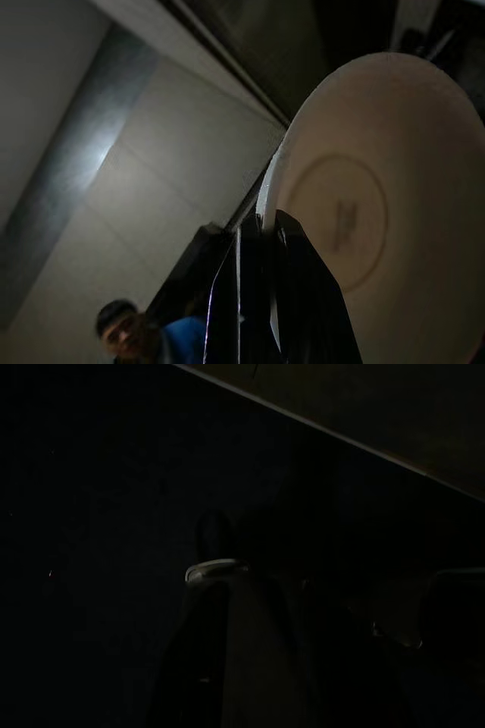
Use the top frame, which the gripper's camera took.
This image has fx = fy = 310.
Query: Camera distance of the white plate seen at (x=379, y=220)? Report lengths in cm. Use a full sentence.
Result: From the lens, the white plate seen at (x=379, y=220) is about 16.5 cm away.
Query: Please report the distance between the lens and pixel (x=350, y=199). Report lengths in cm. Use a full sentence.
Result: In this image, the depth of pixel (x=350, y=199) is roughly 15.6 cm.
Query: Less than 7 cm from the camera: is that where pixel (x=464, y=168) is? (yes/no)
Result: No
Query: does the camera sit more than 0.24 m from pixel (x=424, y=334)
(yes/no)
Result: No
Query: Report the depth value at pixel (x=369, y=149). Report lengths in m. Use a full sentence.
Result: Measured from the camera, pixel (x=369, y=149) is 0.156 m away.
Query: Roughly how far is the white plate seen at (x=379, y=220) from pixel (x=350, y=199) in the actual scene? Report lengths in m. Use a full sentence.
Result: The actual distance between the white plate seen at (x=379, y=220) and pixel (x=350, y=199) is close to 0.024 m.
